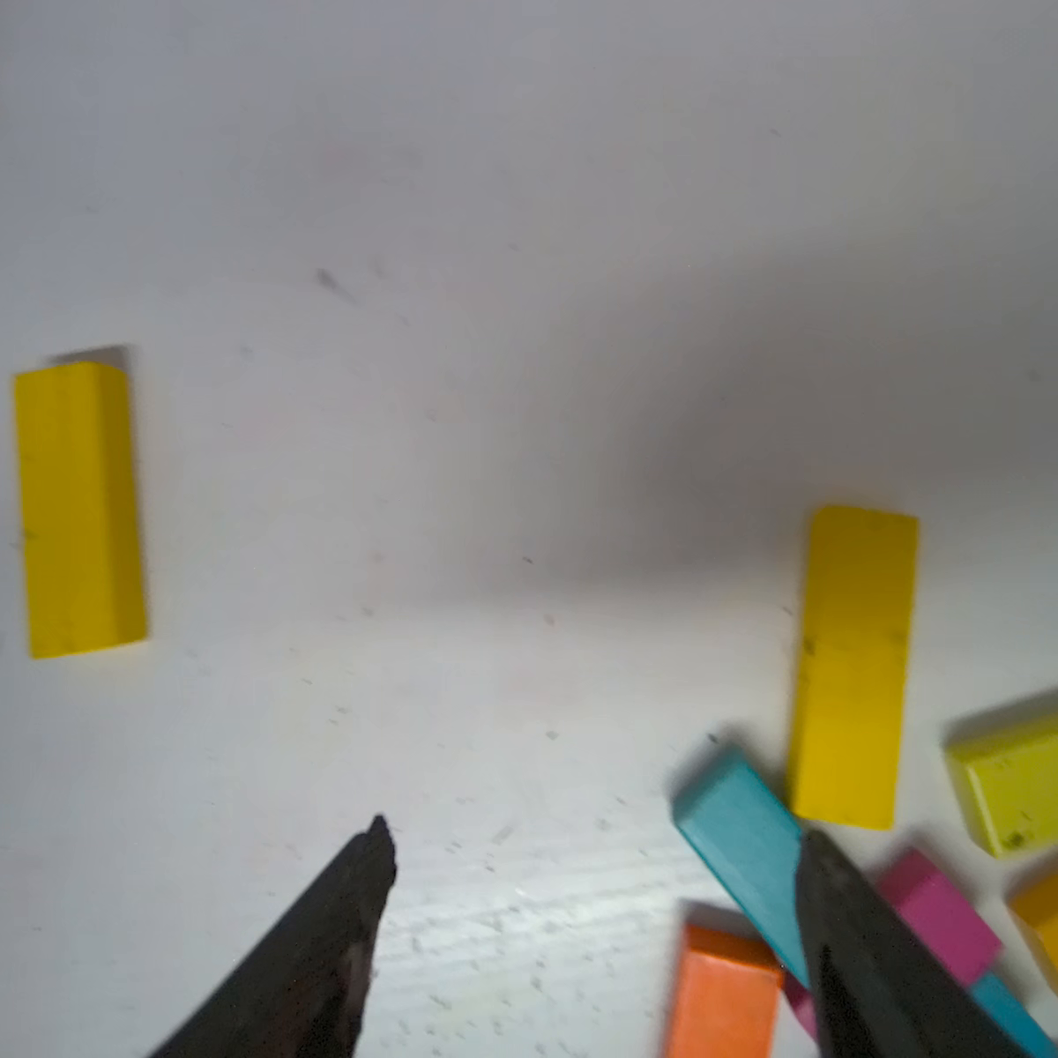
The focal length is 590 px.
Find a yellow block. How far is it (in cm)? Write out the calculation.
Pixel: (857, 597)
Opposite edges: (800, 662), (905, 671)
Apparent size = √((905 − 800)² + (671 − 662)²) = 105 px
Physical size ≈ 3.2 cm
Distance from the camera = focal length × physical size / apparent size = 590 × 3.2 / 105 = 18.0 cm
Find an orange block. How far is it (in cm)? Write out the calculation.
Pixel: (728, 967)
Opposite edges: (676, 990), (777, 1008)
Apparent size = √((777 − 676)² + (1008 − 990)²) = 103 px
Physical size ≈ 3.1 cm
Distance from the camera = focal length × physical size / apparent size = 590 × 3.1 / 103 = 17.8 cm
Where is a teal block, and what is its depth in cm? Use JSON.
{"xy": [740, 828], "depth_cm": 18.0}
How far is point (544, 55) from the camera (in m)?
0.21
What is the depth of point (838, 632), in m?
0.18
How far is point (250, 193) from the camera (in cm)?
21.1
